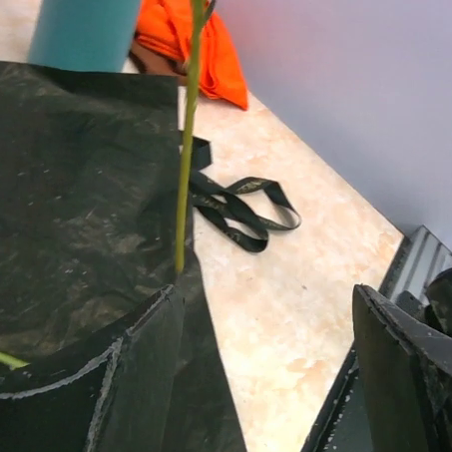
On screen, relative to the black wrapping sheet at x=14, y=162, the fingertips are lower.
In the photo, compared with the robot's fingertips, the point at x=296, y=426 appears lower.
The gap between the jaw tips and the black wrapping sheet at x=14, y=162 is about 35.8 cm.
